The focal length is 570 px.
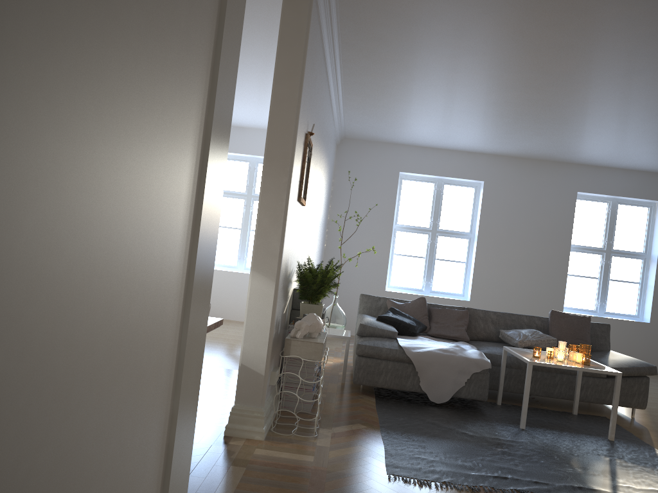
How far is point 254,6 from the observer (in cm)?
402

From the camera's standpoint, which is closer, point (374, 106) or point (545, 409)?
point (545, 409)

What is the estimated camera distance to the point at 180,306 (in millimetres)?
1014

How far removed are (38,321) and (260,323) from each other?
2776mm

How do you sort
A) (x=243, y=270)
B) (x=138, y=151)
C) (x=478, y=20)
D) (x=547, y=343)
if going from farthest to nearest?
(x=243, y=270) > (x=547, y=343) > (x=478, y=20) > (x=138, y=151)

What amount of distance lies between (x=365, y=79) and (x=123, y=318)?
498 centimetres

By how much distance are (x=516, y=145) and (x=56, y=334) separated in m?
7.40

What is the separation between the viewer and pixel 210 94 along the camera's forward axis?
104 centimetres

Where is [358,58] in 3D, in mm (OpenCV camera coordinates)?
(253, -1671, 4817)

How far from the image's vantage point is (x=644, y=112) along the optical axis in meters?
5.35

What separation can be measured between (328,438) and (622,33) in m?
3.24

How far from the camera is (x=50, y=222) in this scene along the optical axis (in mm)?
552

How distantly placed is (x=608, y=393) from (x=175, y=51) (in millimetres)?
5114

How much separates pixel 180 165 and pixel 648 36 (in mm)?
3901

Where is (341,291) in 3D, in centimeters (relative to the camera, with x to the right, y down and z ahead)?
(18, 52, 815)

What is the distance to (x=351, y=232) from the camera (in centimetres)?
815

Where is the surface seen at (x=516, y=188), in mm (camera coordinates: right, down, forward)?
(2656, -949, 8051)

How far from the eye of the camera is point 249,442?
320 centimetres

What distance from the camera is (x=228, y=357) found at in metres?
5.50

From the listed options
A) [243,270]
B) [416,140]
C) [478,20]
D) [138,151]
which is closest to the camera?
[138,151]

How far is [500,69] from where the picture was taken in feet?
15.4

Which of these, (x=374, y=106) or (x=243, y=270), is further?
(x=243, y=270)

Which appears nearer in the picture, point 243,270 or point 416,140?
point 416,140
